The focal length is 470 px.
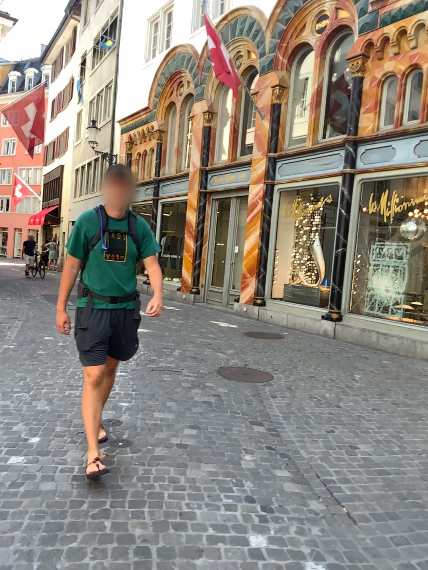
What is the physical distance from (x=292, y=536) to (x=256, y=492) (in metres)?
0.44

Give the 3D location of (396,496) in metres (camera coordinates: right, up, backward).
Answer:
(1.12, -1.32, -2.94)

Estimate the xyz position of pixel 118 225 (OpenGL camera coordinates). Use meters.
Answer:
(-0.62, 0.38, -3.07)

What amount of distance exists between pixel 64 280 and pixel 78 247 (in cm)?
26

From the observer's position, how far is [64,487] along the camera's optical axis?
265cm

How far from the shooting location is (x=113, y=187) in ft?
9.52

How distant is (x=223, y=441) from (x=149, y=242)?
1583 millimetres

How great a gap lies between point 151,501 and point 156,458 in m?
0.53

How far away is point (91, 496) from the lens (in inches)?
101

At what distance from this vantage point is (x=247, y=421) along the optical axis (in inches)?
160

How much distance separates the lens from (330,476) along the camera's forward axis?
3.14 meters

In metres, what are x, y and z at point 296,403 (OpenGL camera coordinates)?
(0.81, -1.18, -4.69)

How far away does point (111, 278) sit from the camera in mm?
3064

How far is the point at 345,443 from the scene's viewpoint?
3.75m

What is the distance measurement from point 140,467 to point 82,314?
1026mm

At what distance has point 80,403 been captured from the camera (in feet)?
12.1

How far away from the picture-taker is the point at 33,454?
305 cm
